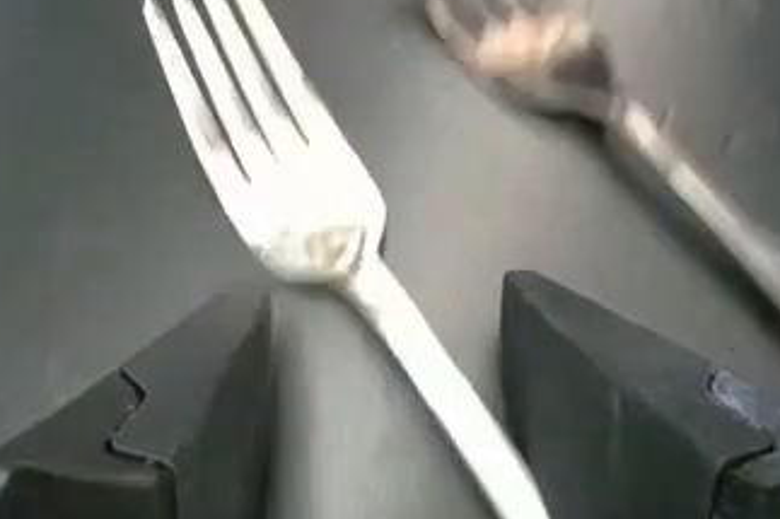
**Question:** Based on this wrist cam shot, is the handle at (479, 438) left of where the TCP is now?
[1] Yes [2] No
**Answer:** 2

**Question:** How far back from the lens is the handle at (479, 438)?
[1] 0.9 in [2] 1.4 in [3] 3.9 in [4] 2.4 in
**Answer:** 3

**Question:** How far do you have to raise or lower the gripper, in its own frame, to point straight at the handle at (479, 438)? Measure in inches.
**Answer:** down 0.4 in

